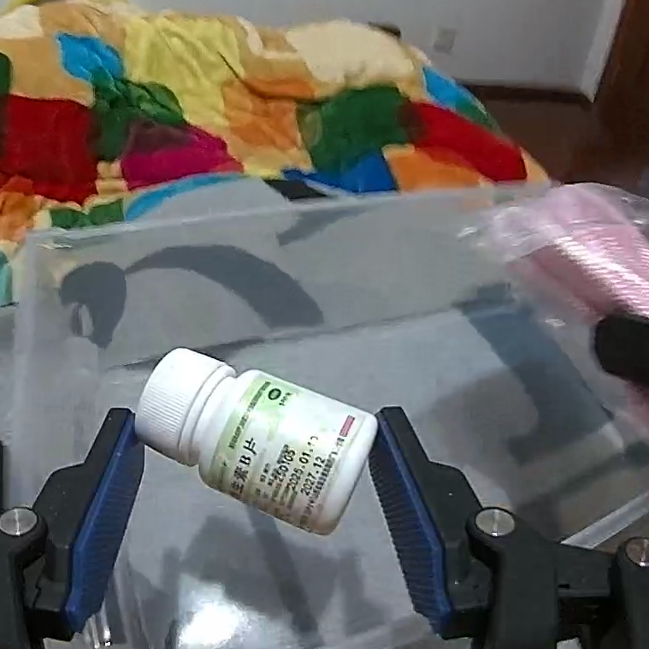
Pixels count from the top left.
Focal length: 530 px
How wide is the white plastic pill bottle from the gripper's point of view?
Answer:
2.8 centimetres
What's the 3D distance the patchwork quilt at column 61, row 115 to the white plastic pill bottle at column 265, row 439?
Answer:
55.6 centimetres
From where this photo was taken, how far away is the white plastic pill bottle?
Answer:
10.4 centimetres
